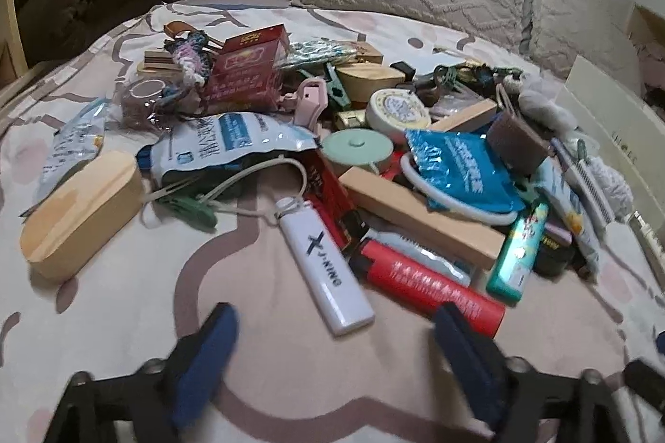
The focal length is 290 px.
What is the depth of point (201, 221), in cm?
13.5
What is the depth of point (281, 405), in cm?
9.2
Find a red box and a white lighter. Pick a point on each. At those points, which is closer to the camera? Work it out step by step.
Red box: pixel (246, 75), depth ~ 17.5 cm
White lighter: pixel (338, 295), depth ~ 12.3 cm
Compare the depths: 12.3 < 17.5
Answer: white lighter
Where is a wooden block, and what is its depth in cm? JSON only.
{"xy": [475, 242], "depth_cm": 12.6}
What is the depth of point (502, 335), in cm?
12.0
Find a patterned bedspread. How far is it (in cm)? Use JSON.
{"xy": [360, 424], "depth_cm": 9.0}
